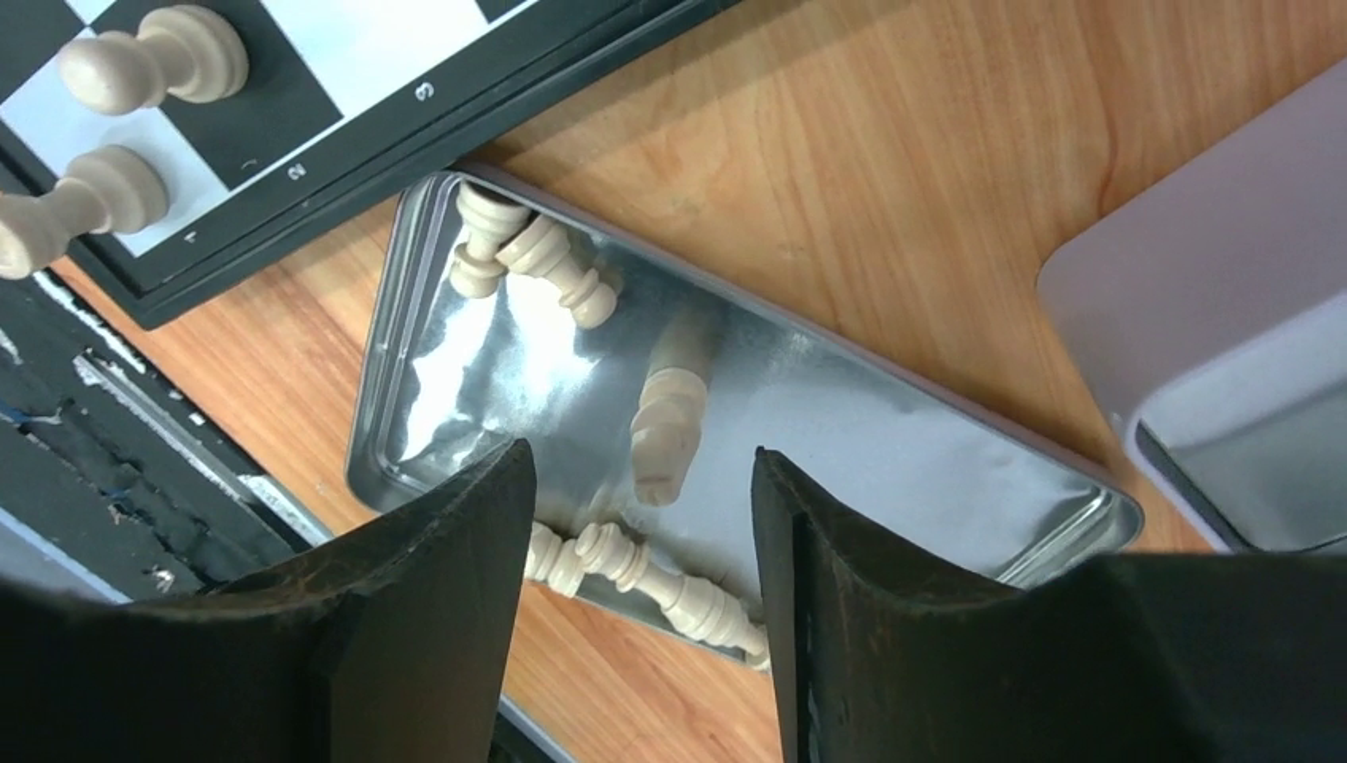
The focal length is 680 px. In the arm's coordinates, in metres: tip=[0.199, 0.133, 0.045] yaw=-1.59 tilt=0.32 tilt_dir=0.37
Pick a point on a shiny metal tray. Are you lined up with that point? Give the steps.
Shiny metal tray: at (488, 372)
Going straight down, the gripper lands at: (646, 432)
Offset right in the picture ~ -0.048 m
Offset up in the picture ~ -0.002 m
Picture right, in the arm's axes = (cos(yaw), sin(yaw)) = (cos(-1.59), sin(-1.59)) = (-0.019, -1.000)
Picture up, in the arm's axes = (-sin(yaw), cos(yaw)) = (1.000, -0.019)
Move = offset right * picture right + offset up * picture up = -0.048 * (-0.019, -1.000) + (-0.002) * (1.000, -0.019) = (-0.001, 0.048) m
Goal = tip + move = (0.199, 0.133) + (-0.001, 0.048) = (0.198, 0.181) m
Length of the move = sqrt((-0.001)**2 + 0.048**2) = 0.048 m
Lined up (within 0.02 m)? 0.048 >= 0.02, so no
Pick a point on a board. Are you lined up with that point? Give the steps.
Board: at (389, 80)
Going straight down, the gripper lands at: (646, 432)
Offset right in the picture ~ -0.045 m
Offset up in the picture ~ 0.075 m
Picture right, in the arm's axes = (cos(yaw), sin(yaw)) = (cos(-1.59), sin(-1.59)) = (-0.019, -1.000)
Picture up, in the arm's axes = (-sin(yaw), cos(yaw)) = (1.000, -0.019)
Move = offset right * picture right + offset up * picture up = -0.045 * (-0.019, -1.000) + 0.075 * (1.000, -0.019) = (0.076, 0.044) m
Goal = tip + move = (0.199, 0.133) + (0.076, 0.044) = (0.275, 0.177) m
Length of the move = sqrt(0.076**2 + 0.044**2) = 0.088 m
Lined up (within 0.02 m)? 0.088 >= 0.02, so no
